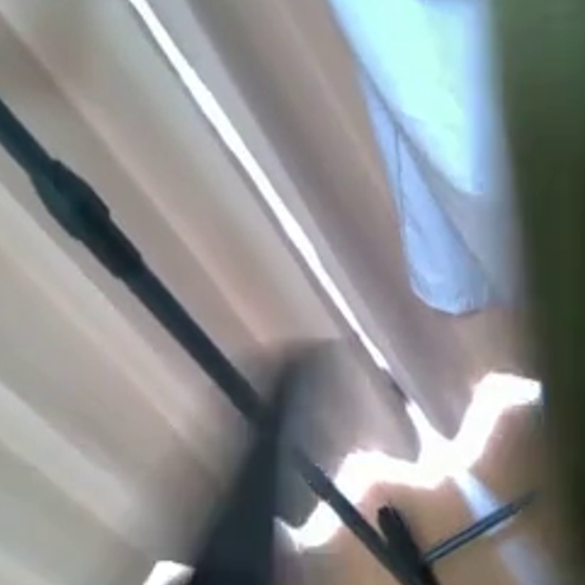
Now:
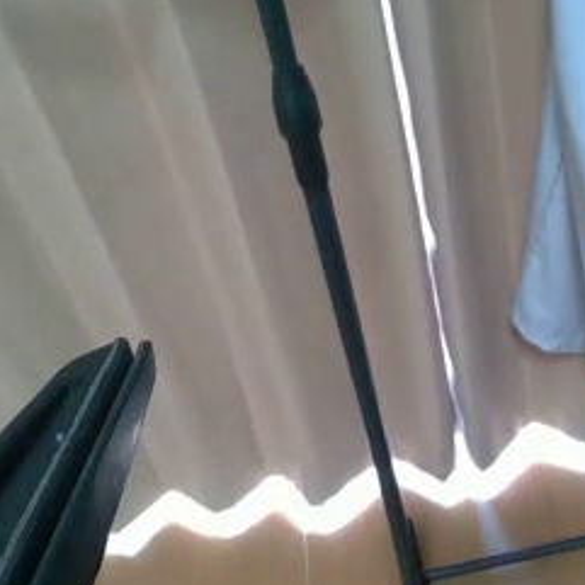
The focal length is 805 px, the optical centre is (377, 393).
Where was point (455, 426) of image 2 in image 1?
[407, 407]
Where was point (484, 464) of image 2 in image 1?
[451, 433]
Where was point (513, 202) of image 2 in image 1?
[374, 177]
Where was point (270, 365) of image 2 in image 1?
[198, 413]
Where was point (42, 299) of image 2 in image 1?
out of view
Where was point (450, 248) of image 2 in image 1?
[328, 244]
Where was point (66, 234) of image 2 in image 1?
out of view
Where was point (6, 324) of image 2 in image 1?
out of view
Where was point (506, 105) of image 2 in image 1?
[327, 85]
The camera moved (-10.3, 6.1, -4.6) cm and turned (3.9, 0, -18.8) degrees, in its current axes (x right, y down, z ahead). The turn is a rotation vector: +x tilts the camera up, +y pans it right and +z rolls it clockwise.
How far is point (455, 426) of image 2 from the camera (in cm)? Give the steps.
Match in image 1: (407, 407)
Lens distortion: small
With the camera's turn undone = (407, 407) rotated by (-3.9, 0, 18.8) degrees = (392, 470)
Shift in x = 392 − 455 = -63 px
Pixels from centre = 392 − 377 = 15 px
Depth = (focal length × move right − pixels from centre × move ahead) ÷ shift = (805 × (-10.3) − 15 × (-4.6)) ÷ (-63) = (-8291.5 − (-69)) ÷ (-63) = -8222.5 ÷ (-63) = 130.5 cm
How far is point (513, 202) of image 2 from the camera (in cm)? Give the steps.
Match in image 1: (374, 177)
Lens distortion: small
With the camera's turn undone = (374, 177) rotated by (-3.9, 0, 18.8) degrees = (434, 244)
Shift in x = 434 − 513 = -79 px
Pixels from centre = 434 − 377 = 57 px
Depth = (focal length × move right − pixels from centre × move ahead) ÷ shift = (805 × (-10.3) − 57 × (-4.6)) ÷ (-79) = (-8291.5 − (-262.2)) ÷ (-79) = -8029.3 ÷ (-79) = 101.6 cm
